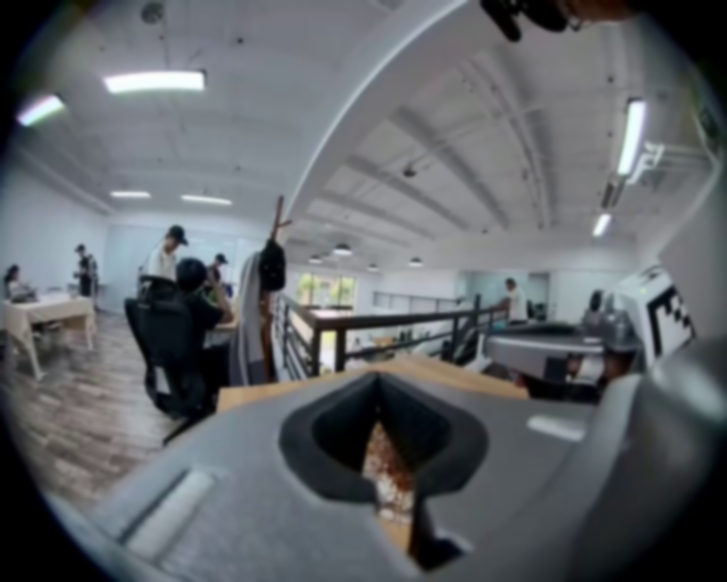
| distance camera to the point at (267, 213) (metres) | 4.13 |
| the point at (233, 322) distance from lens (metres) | 1.41 |
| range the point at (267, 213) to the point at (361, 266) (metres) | 3.83 |
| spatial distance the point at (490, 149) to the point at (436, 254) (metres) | 4.25 |
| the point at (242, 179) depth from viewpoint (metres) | 3.08 |
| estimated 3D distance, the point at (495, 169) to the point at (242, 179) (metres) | 5.47 |
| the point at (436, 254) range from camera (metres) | 6.11 |
